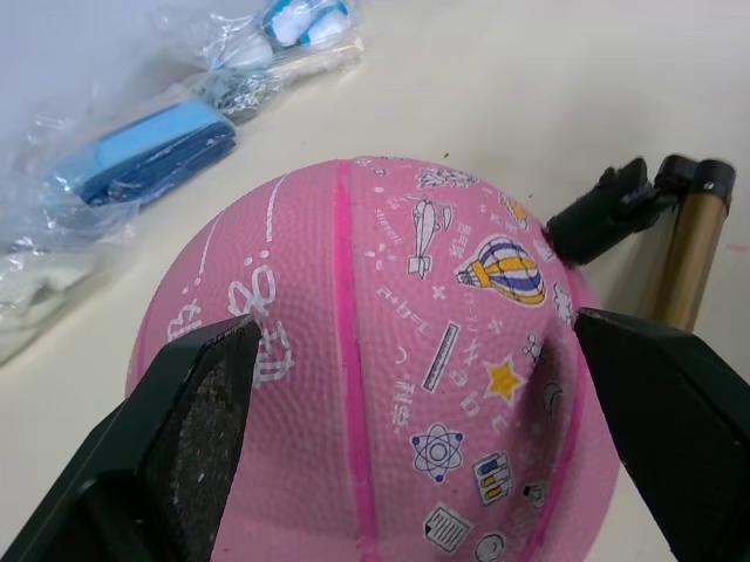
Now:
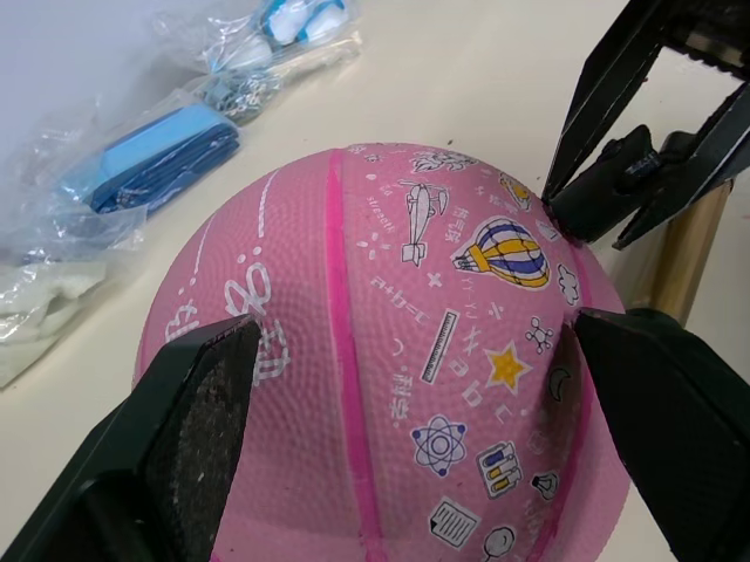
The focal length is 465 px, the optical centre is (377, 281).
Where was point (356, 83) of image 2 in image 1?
[356, 90]
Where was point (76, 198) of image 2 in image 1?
[67, 188]
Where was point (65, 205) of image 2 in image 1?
[56, 195]
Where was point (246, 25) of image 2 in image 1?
[249, 24]
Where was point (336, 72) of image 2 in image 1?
[337, 77]
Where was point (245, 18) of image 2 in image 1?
[248, 17]
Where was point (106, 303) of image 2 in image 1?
[92, 297]
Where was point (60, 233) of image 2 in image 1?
[50, 224]
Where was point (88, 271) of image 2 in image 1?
[76, 263]
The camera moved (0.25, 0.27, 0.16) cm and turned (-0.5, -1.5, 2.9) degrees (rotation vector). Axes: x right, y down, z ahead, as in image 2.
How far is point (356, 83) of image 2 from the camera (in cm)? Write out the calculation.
Same point in image 1: (356, 90)
Lens distortion: small
Corrected for the turn = (356, 90) rotated by (0.5, 1.5, -2.9) degrees = (358, 86)
Shift in y = 86 - 83 = 3 px, too small to triangulate
Estimated depth ~ 51.8 cm
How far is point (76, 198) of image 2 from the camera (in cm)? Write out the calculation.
Same point in image 1: (67, 188)
Lens distortion: small
Corrected for the turn = (67, 188) rotated by (0.5, 1.5, -2.9) degrees = (79, 201)
Shift in x = 79 - 76 = 3 px, too small to triangulate
Estimated depth ~ 42.2 cm
